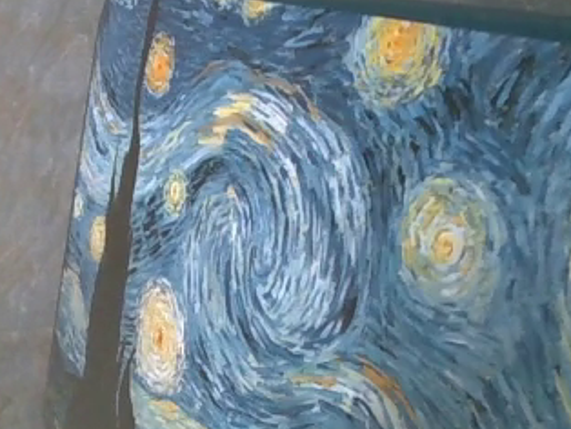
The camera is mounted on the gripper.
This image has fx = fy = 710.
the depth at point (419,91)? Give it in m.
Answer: 0.088
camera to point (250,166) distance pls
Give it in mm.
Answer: 117
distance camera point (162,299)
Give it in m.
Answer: 0.139
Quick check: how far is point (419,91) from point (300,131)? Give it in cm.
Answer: 2.3
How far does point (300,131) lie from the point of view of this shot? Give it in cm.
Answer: 10.6
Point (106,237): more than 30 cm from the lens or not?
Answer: no
